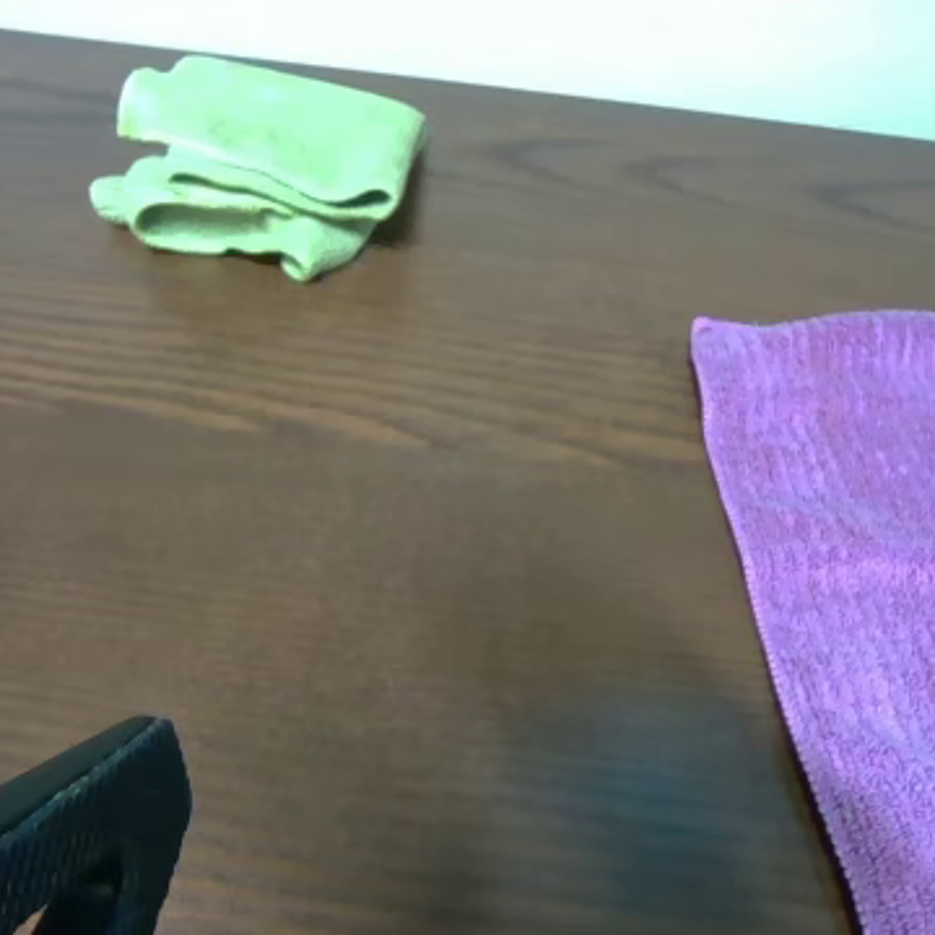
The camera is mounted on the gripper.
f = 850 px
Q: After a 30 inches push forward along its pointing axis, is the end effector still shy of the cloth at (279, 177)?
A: no
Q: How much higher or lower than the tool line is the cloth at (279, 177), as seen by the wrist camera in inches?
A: That's 1.0 inches up, gripper frame.
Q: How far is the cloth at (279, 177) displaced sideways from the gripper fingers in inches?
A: Probably 5.0 inches left.
